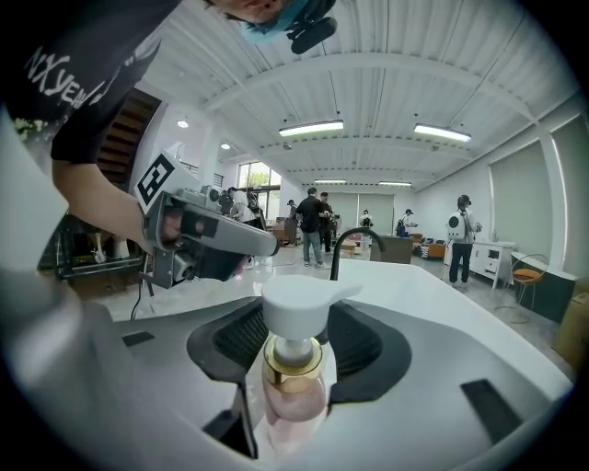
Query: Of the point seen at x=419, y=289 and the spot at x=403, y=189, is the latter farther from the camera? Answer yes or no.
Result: Yes
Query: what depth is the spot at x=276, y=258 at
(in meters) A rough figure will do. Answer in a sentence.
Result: The estimated depth of the spot at x=276, y=258 from the camera is 3.4 metres.
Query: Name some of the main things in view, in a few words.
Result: Pump bottle, gripper, people, ceiling lights, chair, black faucet
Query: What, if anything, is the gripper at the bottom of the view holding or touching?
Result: It has a pump bottle with a white top between its black jaws.
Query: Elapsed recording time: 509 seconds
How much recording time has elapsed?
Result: The elapsed recording time is 509 seconds.
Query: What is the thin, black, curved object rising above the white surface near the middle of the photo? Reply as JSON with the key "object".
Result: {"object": "faucet"}
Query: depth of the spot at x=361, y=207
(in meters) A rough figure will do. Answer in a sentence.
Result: Measured from the camera, the spot at x=361, y=207 is 5.0 metres away.
